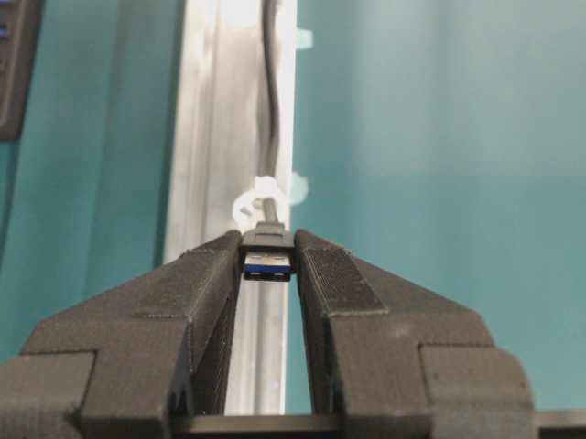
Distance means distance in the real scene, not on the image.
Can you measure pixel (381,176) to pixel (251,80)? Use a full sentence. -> The direct distance between pixel (381,176) and pixel (251,80) works out to 0.088 m.
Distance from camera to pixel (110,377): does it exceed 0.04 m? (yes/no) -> Yes.
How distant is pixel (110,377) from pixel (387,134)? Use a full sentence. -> Pixel (387,134) and pixel (110,377) sit about 0.275 m from each other.
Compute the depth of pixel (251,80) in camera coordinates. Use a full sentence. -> Pixel (251,80) is at a depth of 0.319 m.
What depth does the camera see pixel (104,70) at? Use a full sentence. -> The depth of pixel (104,70) is 0.329 m.
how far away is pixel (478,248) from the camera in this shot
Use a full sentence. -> In camera coordinates, pixel (478,248) has a depth of 0.310 m.
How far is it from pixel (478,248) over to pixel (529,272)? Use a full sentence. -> Measured point to point, pixel (478,248) and pixel (529,272) are 0.029 m apart.
